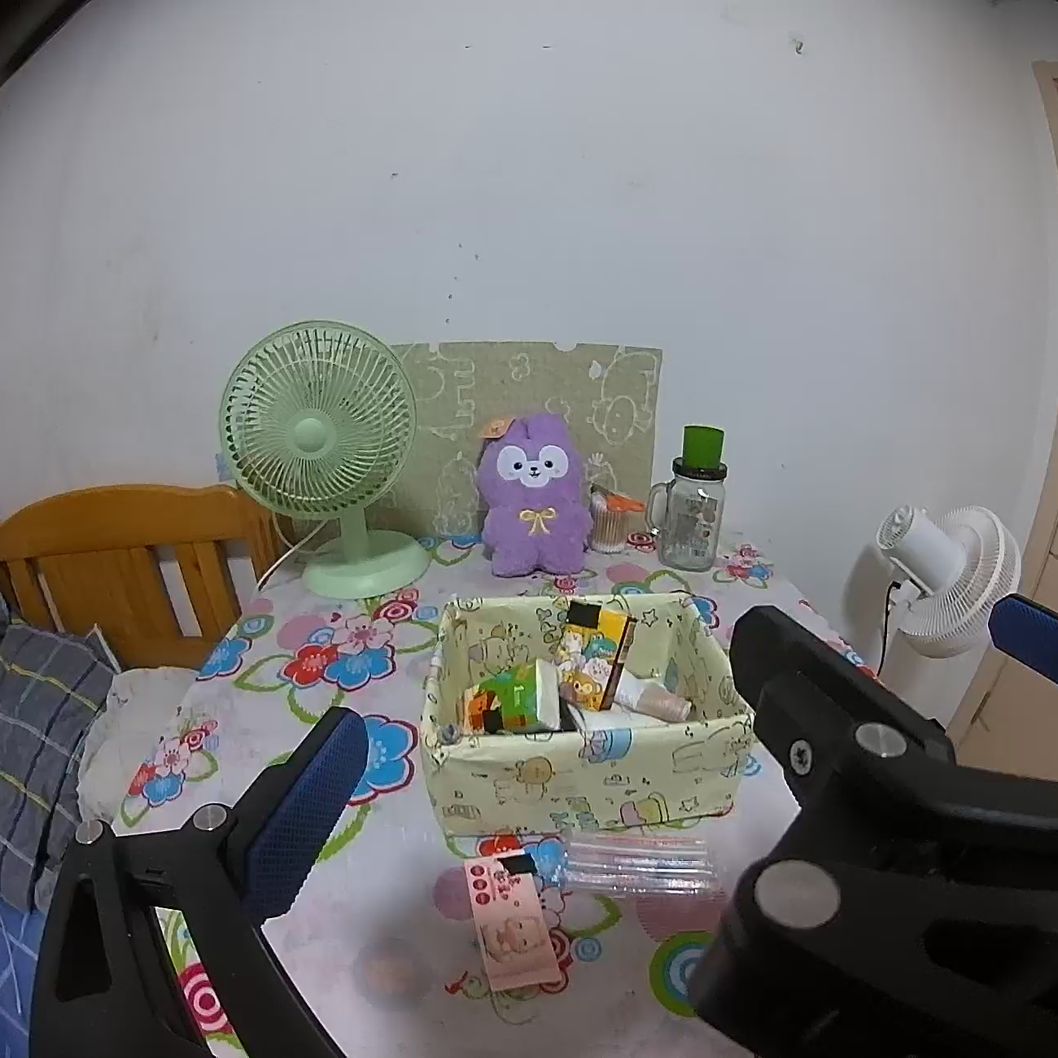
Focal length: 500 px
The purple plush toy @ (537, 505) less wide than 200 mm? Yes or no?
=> Yes.
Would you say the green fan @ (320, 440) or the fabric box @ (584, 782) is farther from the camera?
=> The green fan sits farther back.
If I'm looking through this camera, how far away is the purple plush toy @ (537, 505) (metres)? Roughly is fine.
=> The purple plush toy @ (537, 505) sits about 0.61 m away.
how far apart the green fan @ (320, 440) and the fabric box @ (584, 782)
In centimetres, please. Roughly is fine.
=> 39 cm
